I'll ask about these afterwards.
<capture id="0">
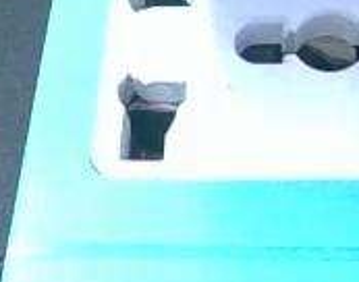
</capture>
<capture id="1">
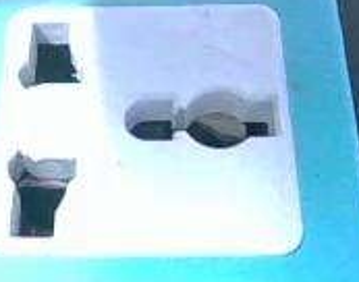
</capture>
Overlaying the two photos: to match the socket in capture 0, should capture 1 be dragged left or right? Right
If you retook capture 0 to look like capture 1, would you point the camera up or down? Up
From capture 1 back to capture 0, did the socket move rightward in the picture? Yes
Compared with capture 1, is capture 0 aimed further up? No
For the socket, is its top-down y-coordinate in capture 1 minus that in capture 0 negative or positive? Positive
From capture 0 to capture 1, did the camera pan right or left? Right
